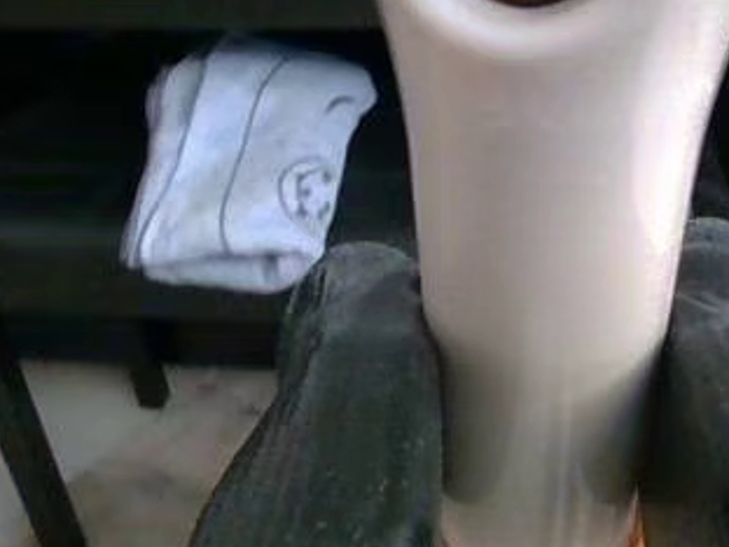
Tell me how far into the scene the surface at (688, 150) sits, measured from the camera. About 6.6cm.
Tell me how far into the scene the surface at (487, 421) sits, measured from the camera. About 8.3cm.
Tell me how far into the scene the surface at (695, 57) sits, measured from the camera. About 6.0cm.
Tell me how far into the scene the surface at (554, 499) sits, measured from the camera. About 8.7cm.
